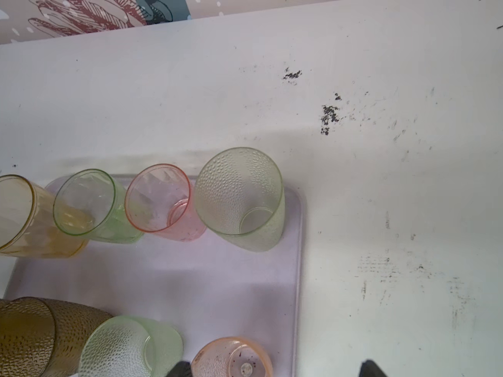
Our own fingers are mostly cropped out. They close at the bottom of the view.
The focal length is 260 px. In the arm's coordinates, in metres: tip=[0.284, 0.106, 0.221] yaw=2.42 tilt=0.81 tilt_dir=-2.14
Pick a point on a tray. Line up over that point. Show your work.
Tray: at (206, 286)
Where the gripper would land: (302, 337)
Offset right in the picture ≈ -0.115 m
Offset up in the picture ≈ 0.055 m
Picture right, in the arm's axes = (cos(yaw), sin(yaw)) = (cos(2.42), sin(2.42)) = (-0.751, 0.661)
Picture up, in the arm's axes = (-sin(yaw), cos(yaw)) = (-0.661, -0.751)
Move = offset right * picture right + offset up * picture up = -0.115 * (-0.751, 0.661) + 0.055 * (-0.661, -0.751) = (0.050, -0.117) m
New position = tip + move = (0.284, 0.106) + (0.050, -0.117) = (0.334, -0.011) m
Length of the move = sqrt(0.050^2 + (-0.117)^2) = 0.127 m
Lined up to begin with (within 0.02 m)? 0.127 >= 0.02, so no
